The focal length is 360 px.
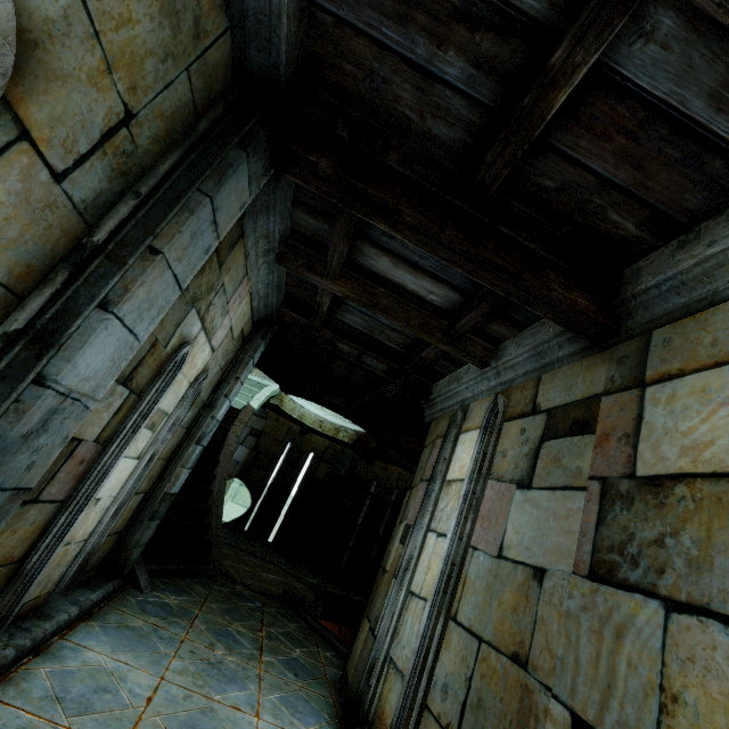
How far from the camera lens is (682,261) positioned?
2.40m

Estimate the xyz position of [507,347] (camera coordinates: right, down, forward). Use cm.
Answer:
(167, -19, 425)

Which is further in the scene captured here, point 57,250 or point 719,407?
point 719,407

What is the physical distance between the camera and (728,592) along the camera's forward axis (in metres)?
1.54

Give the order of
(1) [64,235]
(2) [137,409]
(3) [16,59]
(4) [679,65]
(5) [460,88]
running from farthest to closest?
(2) [137,409]
(5) [460,88]
(4) [679,65]
(1) [64,235]
(3) [16,59]

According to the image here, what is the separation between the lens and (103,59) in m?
1.40

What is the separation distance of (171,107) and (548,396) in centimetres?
348

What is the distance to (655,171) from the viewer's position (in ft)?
7.39

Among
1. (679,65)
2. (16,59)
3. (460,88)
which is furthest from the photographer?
(460,88)

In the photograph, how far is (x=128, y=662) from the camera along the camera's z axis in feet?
10.7

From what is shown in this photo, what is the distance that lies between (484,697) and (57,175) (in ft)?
12.3

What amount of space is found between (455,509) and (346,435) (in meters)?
7.59

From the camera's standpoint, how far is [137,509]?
4527 millimetres

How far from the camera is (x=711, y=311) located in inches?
88.2

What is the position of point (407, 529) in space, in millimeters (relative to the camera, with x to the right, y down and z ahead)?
(574, 2212, 4898)

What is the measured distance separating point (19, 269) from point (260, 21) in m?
1.84

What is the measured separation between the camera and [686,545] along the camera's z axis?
69.7 inches

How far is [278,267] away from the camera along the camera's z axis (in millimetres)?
4551

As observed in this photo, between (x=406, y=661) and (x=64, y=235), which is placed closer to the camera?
(x=64, y=235)

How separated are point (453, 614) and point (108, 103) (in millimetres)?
4067

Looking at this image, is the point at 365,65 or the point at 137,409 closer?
the point at 365,65

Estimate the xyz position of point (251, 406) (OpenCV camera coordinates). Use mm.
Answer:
(-3041, 1116, 9781)

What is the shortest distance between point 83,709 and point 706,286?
506cm
